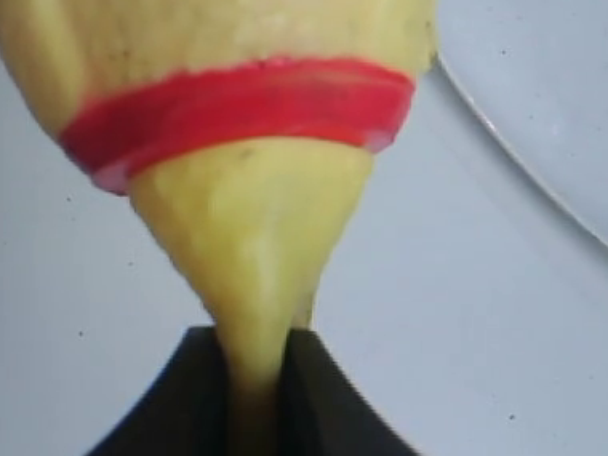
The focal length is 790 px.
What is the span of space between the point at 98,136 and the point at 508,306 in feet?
0.960

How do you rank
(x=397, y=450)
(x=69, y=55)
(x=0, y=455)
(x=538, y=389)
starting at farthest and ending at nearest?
1. (x=538, y=389)
2. (x=0, y=455)
3. (x=69, y=55)
4. (x=397, y=450)

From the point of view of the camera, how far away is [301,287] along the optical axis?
0.374 feet

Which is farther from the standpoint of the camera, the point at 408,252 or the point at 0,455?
the point at 408,252

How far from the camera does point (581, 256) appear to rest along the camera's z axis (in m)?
0.380

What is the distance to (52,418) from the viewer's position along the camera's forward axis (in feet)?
1.063

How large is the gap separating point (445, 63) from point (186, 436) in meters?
0.320

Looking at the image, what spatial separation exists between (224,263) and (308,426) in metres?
0.030

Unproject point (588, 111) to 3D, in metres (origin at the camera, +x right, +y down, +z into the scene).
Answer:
(0.136, -0.056, 0.393)

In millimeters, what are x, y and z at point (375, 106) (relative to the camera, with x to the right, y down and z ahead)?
(10, -17, 112)

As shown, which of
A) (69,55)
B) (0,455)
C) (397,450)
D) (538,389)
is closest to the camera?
(397,450)

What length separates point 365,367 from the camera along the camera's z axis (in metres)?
0.352

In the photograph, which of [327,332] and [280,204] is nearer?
[280,204]

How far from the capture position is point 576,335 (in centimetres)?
37.2

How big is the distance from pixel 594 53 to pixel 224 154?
339mm

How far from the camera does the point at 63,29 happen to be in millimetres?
104

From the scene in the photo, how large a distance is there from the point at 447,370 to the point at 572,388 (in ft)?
0.187

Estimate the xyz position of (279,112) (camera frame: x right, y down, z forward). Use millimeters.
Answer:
(-3, -16, 107)

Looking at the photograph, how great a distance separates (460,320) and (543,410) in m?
0.052

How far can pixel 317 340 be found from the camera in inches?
4.45

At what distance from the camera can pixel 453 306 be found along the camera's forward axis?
36.4cm

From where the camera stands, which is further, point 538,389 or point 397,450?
point 538,389

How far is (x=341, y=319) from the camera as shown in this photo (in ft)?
1.163
